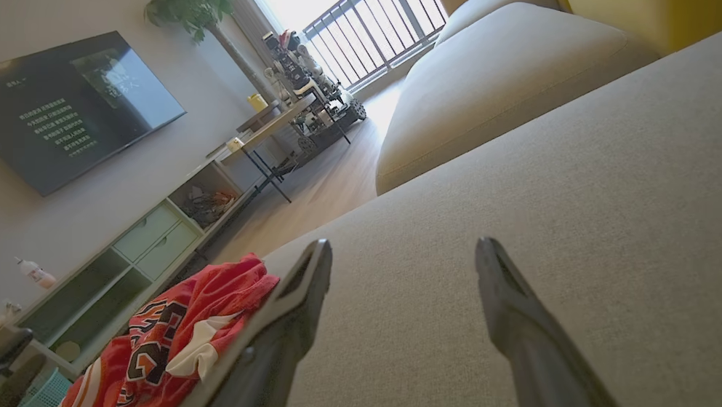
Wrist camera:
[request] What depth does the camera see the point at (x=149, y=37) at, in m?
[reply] Around 3.21 m.
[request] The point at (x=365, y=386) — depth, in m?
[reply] Roughly 0.26 m.
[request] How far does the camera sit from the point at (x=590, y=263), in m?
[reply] Depth: 0.22 m.
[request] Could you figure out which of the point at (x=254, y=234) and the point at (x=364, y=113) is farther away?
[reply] Looks like the point at (x=364, y=113).
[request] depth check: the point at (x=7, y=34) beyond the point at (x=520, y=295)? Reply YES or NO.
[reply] YES
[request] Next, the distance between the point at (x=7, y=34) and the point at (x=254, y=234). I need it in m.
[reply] About 1.98 m, straight-line.
